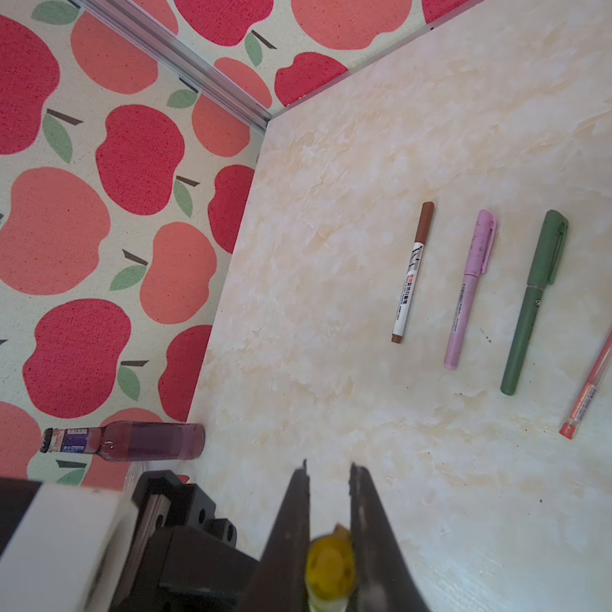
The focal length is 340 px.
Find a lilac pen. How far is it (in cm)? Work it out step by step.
Location: (485, 230)
Edge pixels: (450, 369), (489, 213)
Apparent size = sqrt((489 - 450)^2 + (369 - 213)^2) = 161 px
Real size: about 13.5 cm
Distance from the camera = focal length * real size / apparent size = 340 * 13.5 / 161 = 28.5 cm
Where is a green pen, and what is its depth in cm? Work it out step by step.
Location: (550, 247)
Edge pixels: (509, 394), (559, 212)
Apparent size = sqrt((559 - 509)^2 + (394 - 212)^2) = 189 px
Real size: about 13.7 cm
Distance from the camera = focal length * real size / apparent size = 340 * 13.7 / 189 = 24.6 cm
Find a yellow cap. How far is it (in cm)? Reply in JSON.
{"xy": [332, 555], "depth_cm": 6.2}
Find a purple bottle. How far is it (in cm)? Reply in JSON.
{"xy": [128, 440], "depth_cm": 49.6}
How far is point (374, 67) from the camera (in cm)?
50.8
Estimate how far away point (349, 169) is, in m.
0.486
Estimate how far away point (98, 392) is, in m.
0.586
